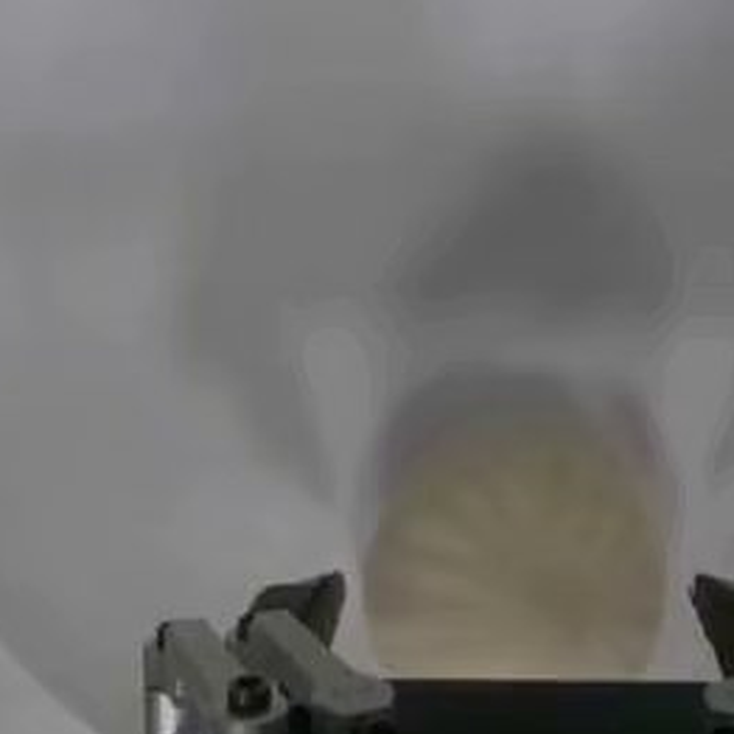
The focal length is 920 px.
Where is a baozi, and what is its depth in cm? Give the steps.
Pixel: (516, 547)
Endpoints: (371, 546), (662, 546)
Apparent size = 662 - 371 = 291 px
Actual size ≈ 8.4 cm
Depth = focal length · actual size / apparent size = 920 · 8.4 / 291 = 26.6 cm
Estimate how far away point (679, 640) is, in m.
0.27
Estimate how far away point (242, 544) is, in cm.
25.6
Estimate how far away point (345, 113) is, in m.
0.25
